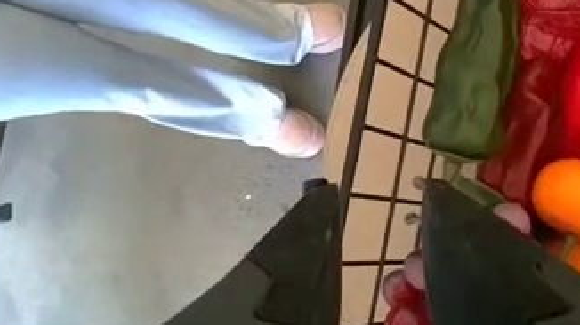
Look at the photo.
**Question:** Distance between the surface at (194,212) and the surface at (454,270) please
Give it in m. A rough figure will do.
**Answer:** It comes to 1.26 m.

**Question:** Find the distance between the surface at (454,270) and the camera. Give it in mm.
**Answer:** Roughly 83 mm.

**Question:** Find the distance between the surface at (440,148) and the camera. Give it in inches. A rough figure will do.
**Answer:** I'd estimate 10 in.

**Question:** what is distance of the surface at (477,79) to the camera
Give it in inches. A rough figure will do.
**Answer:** I'd say 10 in.

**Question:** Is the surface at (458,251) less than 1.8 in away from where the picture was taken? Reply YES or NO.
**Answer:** NO

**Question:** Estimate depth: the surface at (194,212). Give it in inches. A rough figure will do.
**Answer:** 52 in, roughly.

